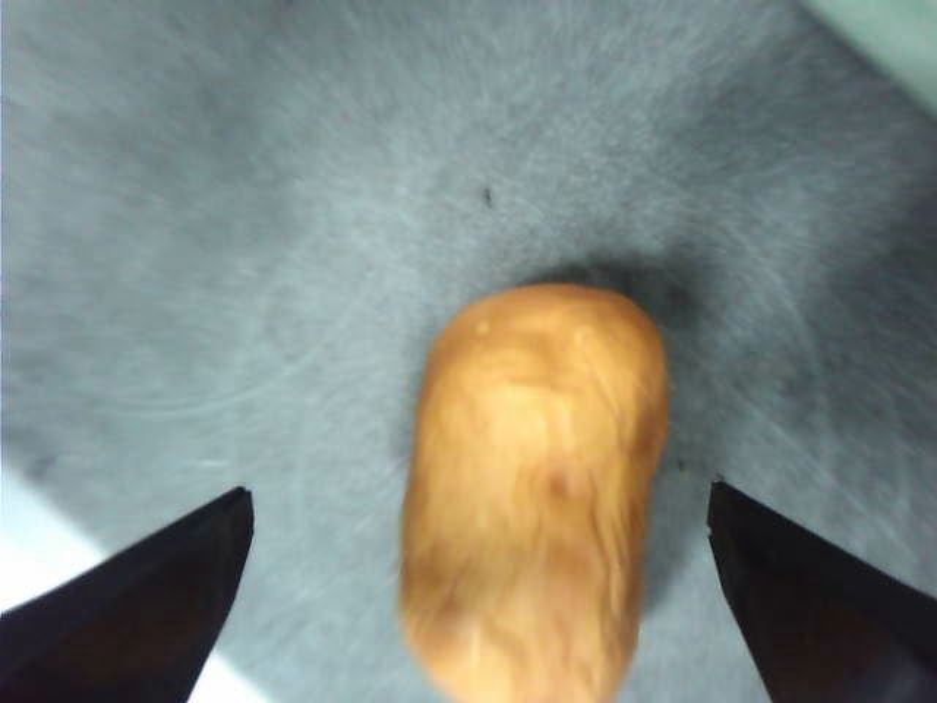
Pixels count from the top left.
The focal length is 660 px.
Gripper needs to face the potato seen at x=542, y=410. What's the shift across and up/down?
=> 0.9 cm to the right, 2.2 cm up.
